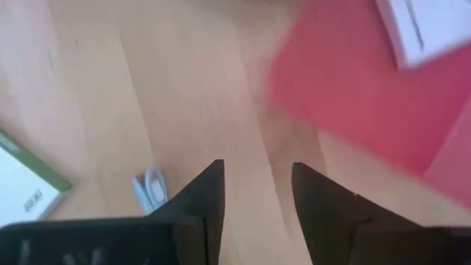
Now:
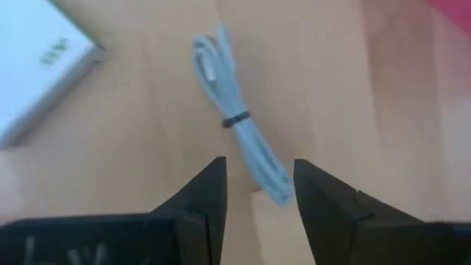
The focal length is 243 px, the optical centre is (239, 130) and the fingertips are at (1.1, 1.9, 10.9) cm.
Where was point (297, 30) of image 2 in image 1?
[214, 154]
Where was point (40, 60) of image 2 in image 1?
[23, 206]
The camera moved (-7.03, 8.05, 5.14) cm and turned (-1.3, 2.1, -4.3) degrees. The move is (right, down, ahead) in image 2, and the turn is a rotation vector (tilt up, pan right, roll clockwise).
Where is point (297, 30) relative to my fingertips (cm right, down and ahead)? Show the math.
In image 1: (214, 154)
Lens distortion: small
Without the rotation = (214, 154) rotated by (1.3, -2.1, 4.3) degrees = (203, 146)
Shift in y = 146 - 30 = 116 px
Pixels from centre = 146 - 130 = 16 px
Depth = (focal length * move down - pixels from centre * move ahead) / shift = (243 * 8.05 - 16 * 5.14) / 116 = (1956.15 - 82.24) / 116 = 1873.91 / 116 = 16.2 cm
Right of the camera = (x - centre x) * depth / focal length = (297 - 239) * 16.2 / 243 = 3.9 cm
Down from the camera = (y - centre y) * depth / focal length = (30 - 130) * 16.2 / 243 = -6.7 cm
From the fingertips = (right, down, depth) - fingertips = (3.9, -6.7, 16.2) - (1.1, 1.9, 10.9) = (2.8, -8.6, 5.3) cm
Between the fingers? no
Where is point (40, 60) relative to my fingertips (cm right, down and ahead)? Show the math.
In image 1: (23, 206)
Lens distortion: small
Without the rotation = (23, 206) rotated by (1.3, -2.1, 4.3) degrees = (3, 185)
Shift in y = 185 - 60 = 125 px
Pixels from centre = 185 - 130 = 55 px
Depth = (focal length * move down - pixels from centre * move ahead) / shift = (243 * 8.05 - 55 * 5.14) / 125 = (1956.15 - 282.7) / 125 = 1673.45 / 125 = 13.4 cm
Right of the camera = (x - centre x) * depth / focal length = (40 - 239) * 13.4 / 243 = -11.0 cm
Down from the camera = (y - centre y) * depth / focal length = (60 - 130) * 13.4 / 243 = -3.9 cm
From the fingertips = (right, down, depth) - fingertips = (-11.0, -3.9, 13.4) - (1.1, 1.9, 10.9) = (-12.1, -5.8, 2.5) cm
Between the fingers? no
